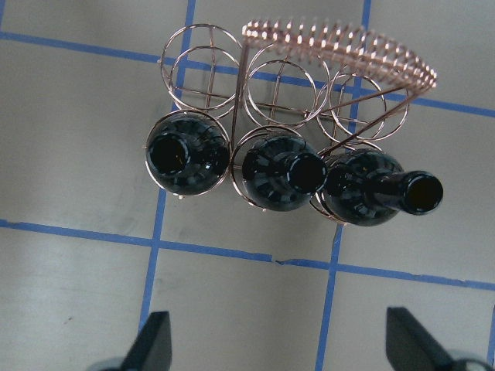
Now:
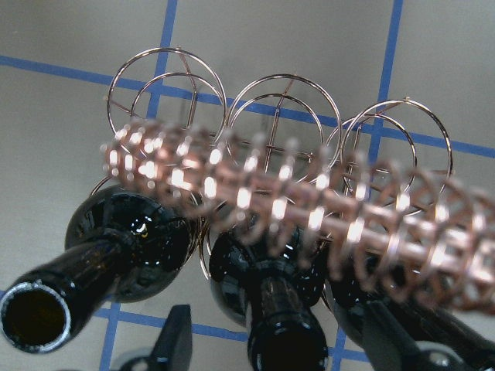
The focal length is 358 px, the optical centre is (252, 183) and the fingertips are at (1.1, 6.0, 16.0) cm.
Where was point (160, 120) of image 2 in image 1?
[186, 87]
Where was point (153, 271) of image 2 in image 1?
[204, 172]
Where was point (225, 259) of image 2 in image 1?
[254, 163]
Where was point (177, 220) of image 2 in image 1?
[221, 138]
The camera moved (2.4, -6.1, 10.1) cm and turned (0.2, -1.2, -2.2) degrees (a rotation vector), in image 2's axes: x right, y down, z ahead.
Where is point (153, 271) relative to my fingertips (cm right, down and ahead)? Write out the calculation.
In image 1: (204, 172)
Lens distortion: small
Corrected for the turn = (204, 172) rotated by (-0.2, 1.2, 2.2) degrees = (212, 172)
Disparity in y = 172 - 271 = -99 px
Pixels from centre = 172 - 183 = -11 px
Depth = (focal length * move down - pixels from centre * move ahead) / disparity = (358 * (-6.1) - (-11) * 10.1) / (-99) = (-2183.8 - (-111.1)) / (-99) = -2072.7 / (-99) = 20.9 cm
Right of the camera = (x - centre x) * depth / focal length = (153 - 252) * 20.9 / 358 = -5.8 cm
Down from the camera = (y - centre y) * depth / focal length = (271 - 183) * 20.9 / 358 = 5.1 cm
Offset = (right, down, depth) - fingertips = (-5.8, 5.1, 20.9) - (1.1, 6.0, 16.0) = (-6.9, -0.9, 4.9) cm
Between the fingers? no
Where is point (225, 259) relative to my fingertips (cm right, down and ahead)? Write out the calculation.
In image 1: (254, 163)
Lens distortion: small
Corrected for the turn = (254, 163) rotated by (-0.2, 1.2, 2.2) degrees = (262, 164)
Disparity in y = 164 - 259 = -95 px
Pixels from centre = 164 - 183 = -19 px
Depth = (focal length * move down - pixels from centre * move ahead) / disparity = (358 * (-6.1) - (-19) * 10.1) / (-95) = (-2183.8 - (-191.9)) / (-95) = -1991.9 / (-95) = 21.0 cm
Right of the camera = (x - centre x) * depth / focal length = (225 - 252) * 21.0 / 358 = -1.6 cm
Down from the camera = (y - centre y) * depth / focal length = (259 - 183) * 21.0 / 358 = 4.5 cm
Offset = (right, down, depth) - fingertips = (-1.6, 4.5, 21.0) - (1.1, 6.0, 16.0) = (-2.7, -1.5, 5.0) cm
Between the fingers? no
